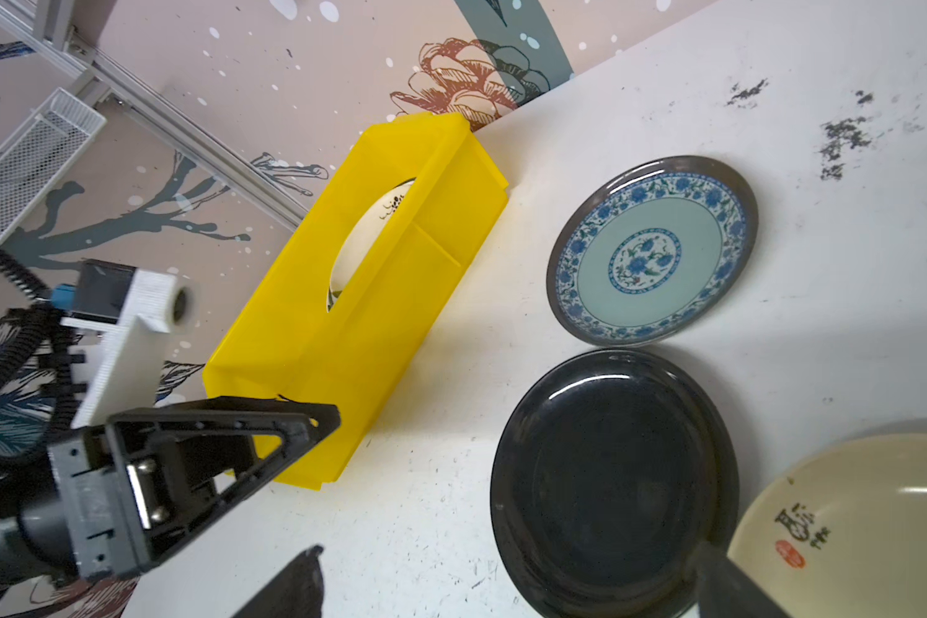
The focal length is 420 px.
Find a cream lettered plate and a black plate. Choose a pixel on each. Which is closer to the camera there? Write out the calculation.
Cream lettered plate: at (921, 564), depth ~ 16.6 cm
Black plate: at (612, 488), depth ~ 24.7 cm
Comparison: 16.6 < 24.7
Closer: cream lettered plate
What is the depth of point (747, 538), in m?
0.190
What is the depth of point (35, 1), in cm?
57.7
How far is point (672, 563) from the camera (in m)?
0.204
